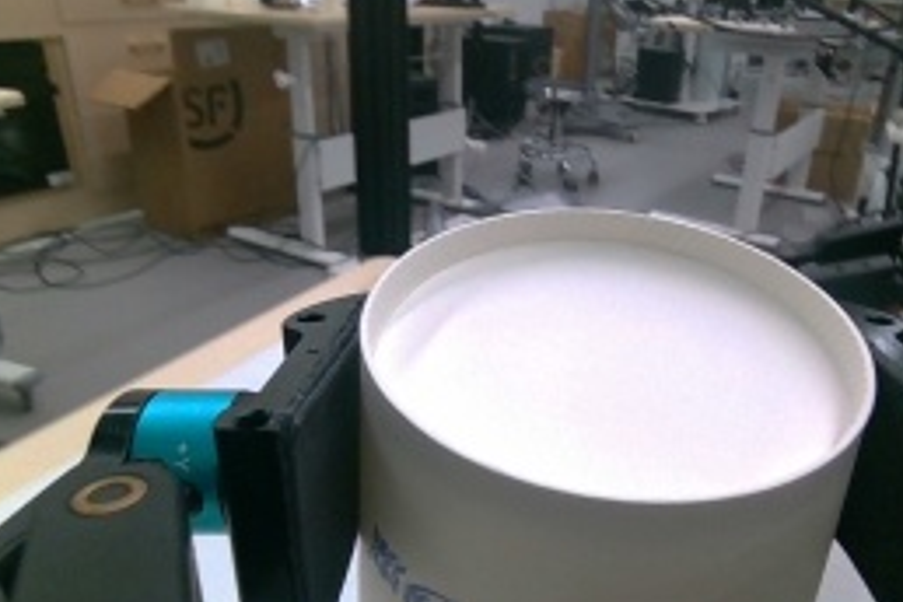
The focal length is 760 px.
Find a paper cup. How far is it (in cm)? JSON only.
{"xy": [617, 376], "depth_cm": 8.7}
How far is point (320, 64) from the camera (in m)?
2.21
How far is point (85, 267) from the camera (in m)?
2.28
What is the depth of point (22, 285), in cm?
214.5
